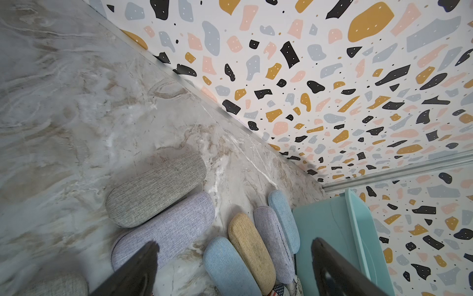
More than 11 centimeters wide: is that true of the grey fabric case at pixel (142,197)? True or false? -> False
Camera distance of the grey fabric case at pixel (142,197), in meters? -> From the lens, the grey fabric case at pixel (142,197) is about 0.223 meters away.
